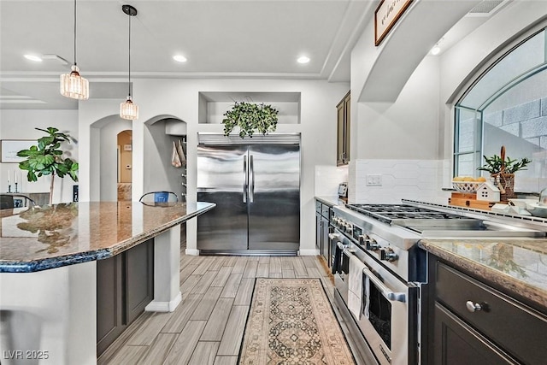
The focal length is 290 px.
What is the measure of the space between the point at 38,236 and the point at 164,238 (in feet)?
4.22

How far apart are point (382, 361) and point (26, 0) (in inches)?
156

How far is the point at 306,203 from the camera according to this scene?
181 inches

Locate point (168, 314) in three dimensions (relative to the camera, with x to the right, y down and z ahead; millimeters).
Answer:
(-881, 1114, 2477)

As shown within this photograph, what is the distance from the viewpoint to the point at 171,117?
15.8 feet

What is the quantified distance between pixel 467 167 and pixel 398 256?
1.95m

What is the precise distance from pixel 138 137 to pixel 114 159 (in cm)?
232

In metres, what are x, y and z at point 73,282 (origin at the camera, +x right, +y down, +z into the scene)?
(-0.86, 0.43, 1.27)

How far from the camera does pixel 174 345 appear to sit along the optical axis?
2033 millimetres

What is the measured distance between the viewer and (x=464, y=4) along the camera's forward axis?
1.93m

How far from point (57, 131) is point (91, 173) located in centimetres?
152

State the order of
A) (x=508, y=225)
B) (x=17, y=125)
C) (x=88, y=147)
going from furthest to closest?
(x=17, y=125)
(x=88, y=147)
(x=508, y=225)

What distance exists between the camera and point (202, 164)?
4324mm

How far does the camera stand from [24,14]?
2893mm

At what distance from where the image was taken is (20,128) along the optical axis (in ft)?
21.2

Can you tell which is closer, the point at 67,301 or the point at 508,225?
the point at 67,301

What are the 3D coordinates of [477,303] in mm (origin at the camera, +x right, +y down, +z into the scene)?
(642, 382, 928)

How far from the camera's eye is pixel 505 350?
82cm

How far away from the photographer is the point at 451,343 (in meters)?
1.07

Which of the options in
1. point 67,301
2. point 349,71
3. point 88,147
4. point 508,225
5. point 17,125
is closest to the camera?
point 67,301

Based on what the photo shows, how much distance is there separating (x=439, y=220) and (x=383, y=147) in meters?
1.51

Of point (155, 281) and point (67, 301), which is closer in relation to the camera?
point (67, 301)

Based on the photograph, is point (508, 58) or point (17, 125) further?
point (17, 125)
